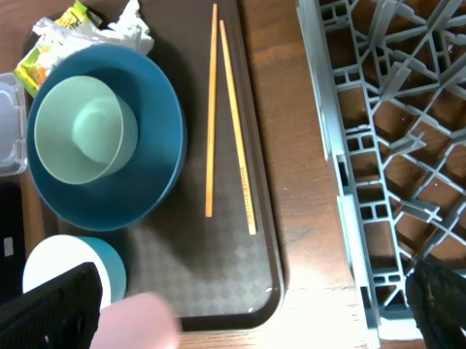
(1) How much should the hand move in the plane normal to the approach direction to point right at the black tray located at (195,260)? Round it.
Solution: 6 cm to the left; 17 cm down
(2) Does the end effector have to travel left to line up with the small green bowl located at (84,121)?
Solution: yes
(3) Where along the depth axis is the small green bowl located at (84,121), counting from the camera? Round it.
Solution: 39 cm
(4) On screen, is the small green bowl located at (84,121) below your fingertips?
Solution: no
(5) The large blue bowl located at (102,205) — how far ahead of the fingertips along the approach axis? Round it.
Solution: 25 cm
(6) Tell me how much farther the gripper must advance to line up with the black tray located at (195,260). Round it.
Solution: 21 cm
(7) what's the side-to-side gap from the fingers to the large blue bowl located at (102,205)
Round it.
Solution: 18 cm to the left
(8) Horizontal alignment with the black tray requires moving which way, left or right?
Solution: left
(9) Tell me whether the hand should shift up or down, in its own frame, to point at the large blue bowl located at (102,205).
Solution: down
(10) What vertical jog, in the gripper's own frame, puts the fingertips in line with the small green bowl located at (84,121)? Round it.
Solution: 3 cm down
